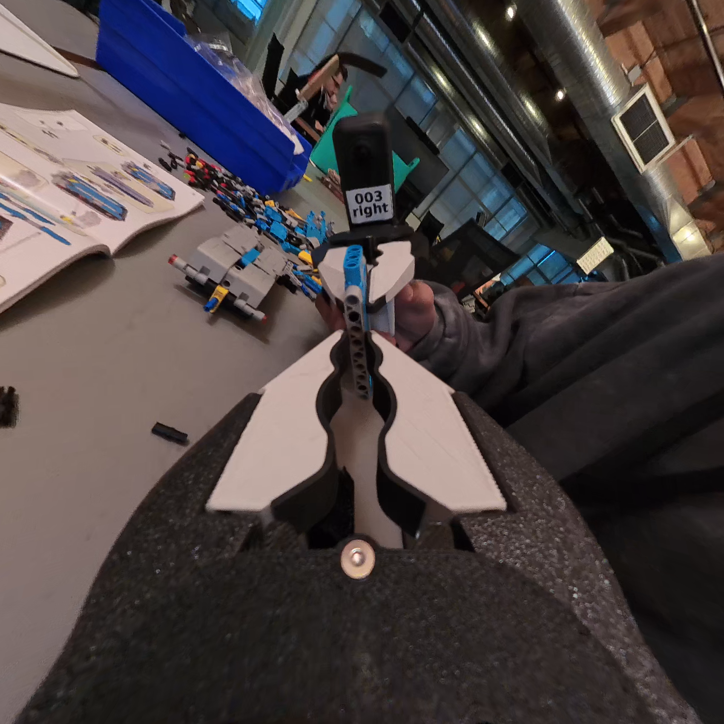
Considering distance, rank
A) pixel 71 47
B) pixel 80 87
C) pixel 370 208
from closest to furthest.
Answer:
pixel 370 208
pixel 80 87
pixel 71 47

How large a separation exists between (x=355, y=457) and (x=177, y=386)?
13.6cm

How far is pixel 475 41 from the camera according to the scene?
4013mm

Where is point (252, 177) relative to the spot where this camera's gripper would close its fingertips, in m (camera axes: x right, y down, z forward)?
(-0.181, -0.290, 0.349)

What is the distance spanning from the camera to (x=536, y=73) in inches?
157.78

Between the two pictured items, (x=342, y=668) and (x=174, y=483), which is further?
(x=174, y=483)

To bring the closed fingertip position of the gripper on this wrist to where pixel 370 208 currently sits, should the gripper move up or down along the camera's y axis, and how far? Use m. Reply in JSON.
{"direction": "up", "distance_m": 0.123}

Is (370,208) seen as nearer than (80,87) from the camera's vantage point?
Yes

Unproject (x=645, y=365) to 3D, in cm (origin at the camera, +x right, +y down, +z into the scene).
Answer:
(25.3, 0.4, 27.2)

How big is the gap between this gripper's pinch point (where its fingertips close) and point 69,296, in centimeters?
16.7

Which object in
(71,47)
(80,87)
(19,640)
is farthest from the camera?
(71,47)

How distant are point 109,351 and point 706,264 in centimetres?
47.5

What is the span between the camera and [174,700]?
0.04 meters

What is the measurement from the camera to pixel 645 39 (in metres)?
2.97

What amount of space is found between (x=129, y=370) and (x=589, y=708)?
0.672 feet

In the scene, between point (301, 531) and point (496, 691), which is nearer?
point (496, 691)

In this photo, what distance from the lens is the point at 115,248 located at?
0.689ft

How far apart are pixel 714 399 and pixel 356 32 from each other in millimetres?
7147

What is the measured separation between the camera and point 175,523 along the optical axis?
60 millimetres

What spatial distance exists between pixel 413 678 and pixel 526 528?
34 mm

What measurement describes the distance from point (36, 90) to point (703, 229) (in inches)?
235.73

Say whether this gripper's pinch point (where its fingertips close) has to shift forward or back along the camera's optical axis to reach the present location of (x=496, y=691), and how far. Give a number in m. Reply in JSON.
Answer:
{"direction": "back", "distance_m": 0.114}

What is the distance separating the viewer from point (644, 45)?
3.00 metres

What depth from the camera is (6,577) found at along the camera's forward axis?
0.313 ft

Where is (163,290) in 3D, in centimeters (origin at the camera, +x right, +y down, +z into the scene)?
(-14.6, -5.3, 22.3)

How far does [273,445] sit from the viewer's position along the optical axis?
0.253ft

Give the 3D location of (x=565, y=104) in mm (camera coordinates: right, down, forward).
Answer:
(2709, -3439, 4053)
